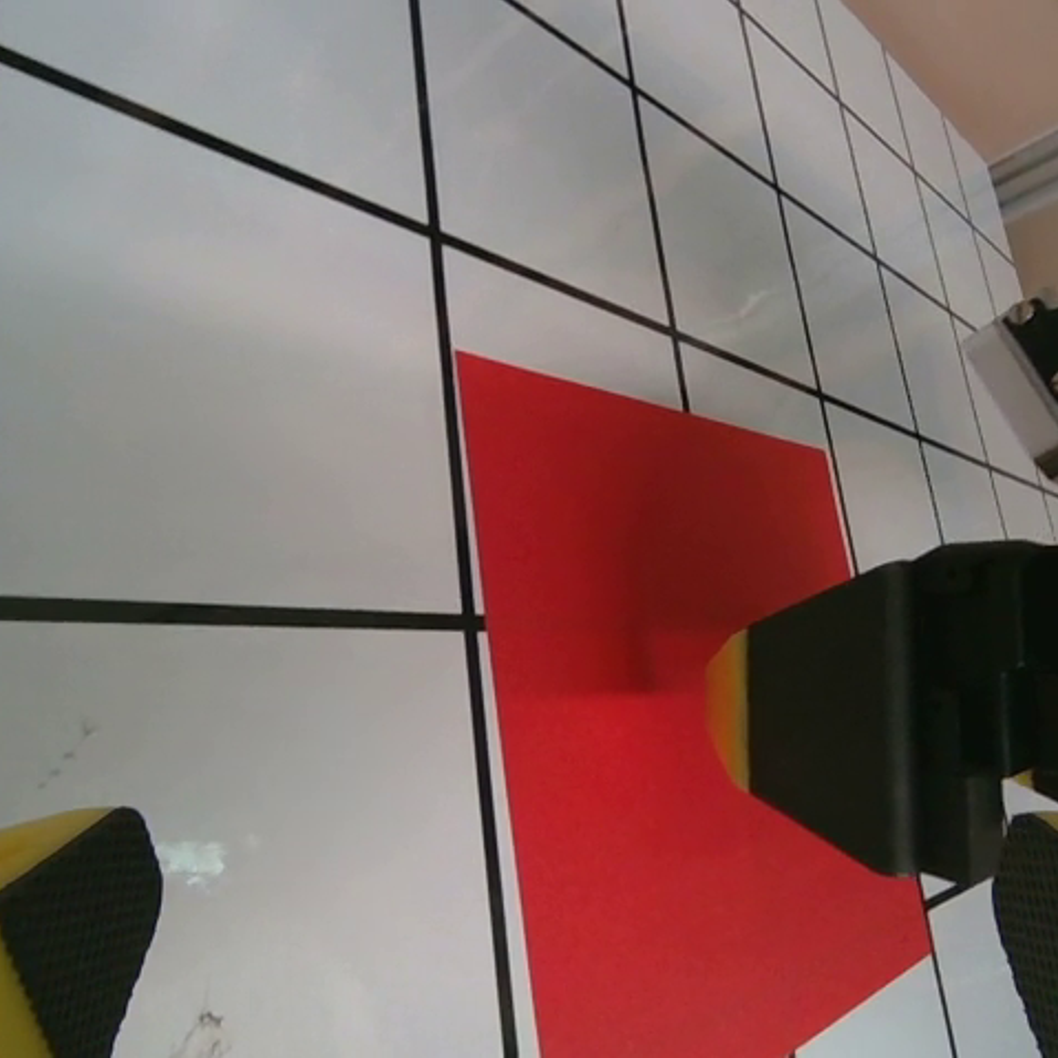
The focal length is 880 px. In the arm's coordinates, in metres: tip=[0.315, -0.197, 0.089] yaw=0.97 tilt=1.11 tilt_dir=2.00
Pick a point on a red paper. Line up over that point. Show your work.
Red paper: pixel (696, 926)
Spot straight below the gripper: (225, 871)
Offset right in the image ≈ 0.129 m
Offset up in the image ≈ -0.008 m
Image right, in the arm's axes = (cos(yaw), sin(yaw)) = (cos(0.97), sin(0.97)) = (0.565, 0.825)
Image up, in the arm's axes = (-sin(yaw), cos(yaw)) = (-0.825, 0.565)
Move = offset right · image right + offset up · image up = 0.129 · (0.565, 0.825) + (-0.008) · (-0.825, 0.565) = (0.079, 0.102) m
Goal = tip + move = (0.315, -0.197) + (0.079, 0.102) = (0.394, -0.095) m
Length of the move = √(0.079² + 0.102²) = 0.129 m
Lined up already (within 0.02 m)? 0.129 ≥ 0.02, so no
